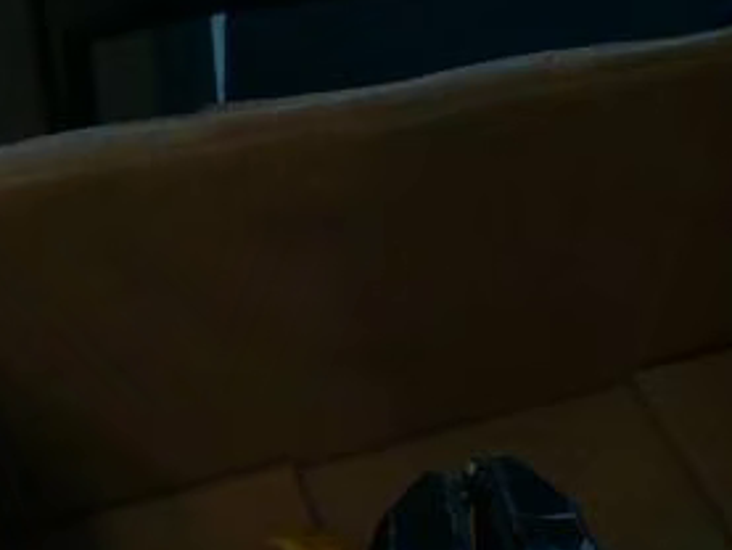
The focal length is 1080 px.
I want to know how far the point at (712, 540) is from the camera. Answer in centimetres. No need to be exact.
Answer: 39 cm
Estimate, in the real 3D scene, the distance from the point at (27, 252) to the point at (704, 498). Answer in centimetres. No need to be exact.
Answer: 26 cm
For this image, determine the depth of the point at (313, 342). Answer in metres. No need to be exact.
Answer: 0.36 m
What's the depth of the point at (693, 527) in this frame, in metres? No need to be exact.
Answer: 0.40 m
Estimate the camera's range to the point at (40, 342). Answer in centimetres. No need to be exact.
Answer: 32 cm
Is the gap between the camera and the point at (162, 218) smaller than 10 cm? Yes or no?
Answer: no
